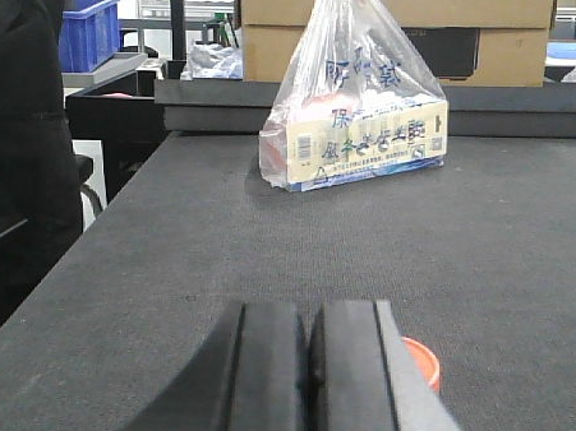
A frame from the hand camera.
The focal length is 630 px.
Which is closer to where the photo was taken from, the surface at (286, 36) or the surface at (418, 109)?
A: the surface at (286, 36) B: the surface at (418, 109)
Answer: B
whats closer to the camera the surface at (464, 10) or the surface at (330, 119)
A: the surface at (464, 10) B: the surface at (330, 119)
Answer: B
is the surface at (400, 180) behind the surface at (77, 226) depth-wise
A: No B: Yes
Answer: A
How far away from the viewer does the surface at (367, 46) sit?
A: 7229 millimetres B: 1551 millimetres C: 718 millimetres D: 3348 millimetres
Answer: C
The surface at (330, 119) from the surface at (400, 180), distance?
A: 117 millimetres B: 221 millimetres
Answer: A
